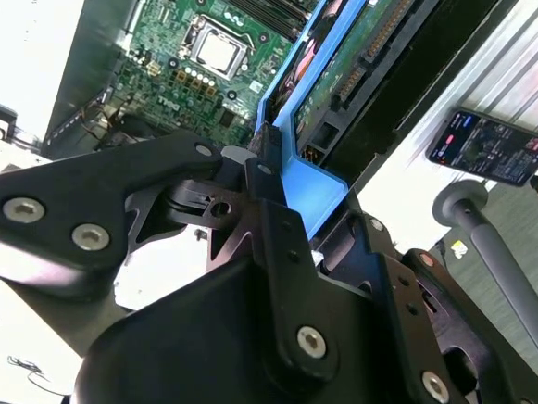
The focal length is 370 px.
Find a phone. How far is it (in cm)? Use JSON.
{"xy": [481, 145], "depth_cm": 48.1}
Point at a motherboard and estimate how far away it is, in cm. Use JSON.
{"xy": [206, 51], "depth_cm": 40.1}
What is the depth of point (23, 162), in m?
0.302
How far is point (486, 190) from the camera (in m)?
0.529
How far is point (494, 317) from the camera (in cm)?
198.8
